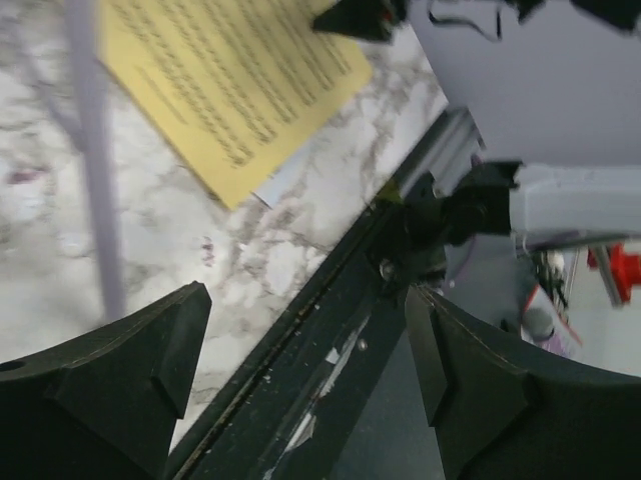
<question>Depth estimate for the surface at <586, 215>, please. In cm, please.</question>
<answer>About 37.5 cm.</answer>
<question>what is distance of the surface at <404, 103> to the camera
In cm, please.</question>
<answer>About 57.6 cm.</answer>
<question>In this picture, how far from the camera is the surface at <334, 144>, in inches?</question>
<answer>About 18.0 in.</answer>
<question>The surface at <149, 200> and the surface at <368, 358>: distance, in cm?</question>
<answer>About 28.2 cm.</answer>
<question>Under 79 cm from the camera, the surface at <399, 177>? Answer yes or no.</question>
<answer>Yes.</answer>
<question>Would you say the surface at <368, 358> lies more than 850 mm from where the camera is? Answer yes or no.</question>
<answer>No.</answer>
